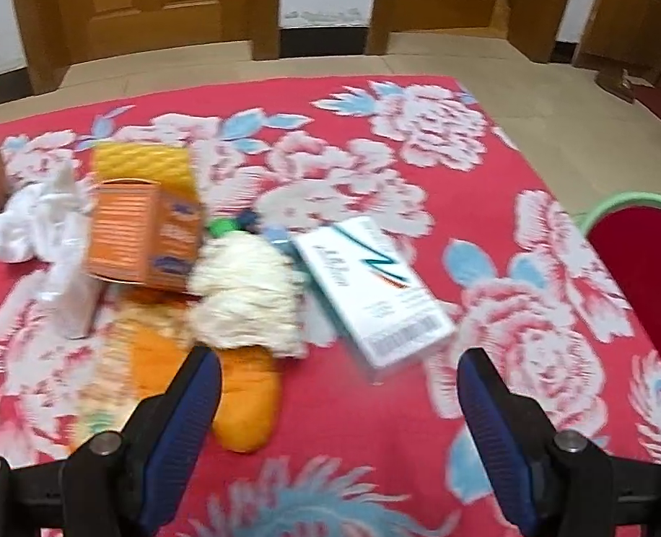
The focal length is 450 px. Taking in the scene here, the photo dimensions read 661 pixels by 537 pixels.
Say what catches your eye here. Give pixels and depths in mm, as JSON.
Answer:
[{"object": "white crumpled tissue", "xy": [35, 224], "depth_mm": 212}]

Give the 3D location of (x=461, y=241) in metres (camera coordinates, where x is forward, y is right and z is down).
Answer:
(0.281, 0.085, -0.017)

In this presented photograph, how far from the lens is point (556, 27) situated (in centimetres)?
169.0

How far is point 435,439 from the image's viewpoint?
19.8cm

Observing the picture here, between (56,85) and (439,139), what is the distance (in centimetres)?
164.7

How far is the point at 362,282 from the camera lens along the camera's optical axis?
0.229m

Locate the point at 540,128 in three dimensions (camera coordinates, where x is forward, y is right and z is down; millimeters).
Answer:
(1433, 768, -505)

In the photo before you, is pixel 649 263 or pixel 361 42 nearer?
pixel 649 263

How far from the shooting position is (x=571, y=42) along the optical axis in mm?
1793

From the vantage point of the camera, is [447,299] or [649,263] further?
[649,263]

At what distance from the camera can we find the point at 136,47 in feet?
5.019

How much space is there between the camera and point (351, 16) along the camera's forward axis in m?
1.496

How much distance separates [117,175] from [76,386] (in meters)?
0.110

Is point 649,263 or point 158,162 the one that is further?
point 649,263

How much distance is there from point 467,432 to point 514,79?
1.862 m

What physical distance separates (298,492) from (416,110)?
0.329 meters

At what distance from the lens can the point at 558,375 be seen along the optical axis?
0.729 feet

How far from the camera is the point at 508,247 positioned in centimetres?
28.2
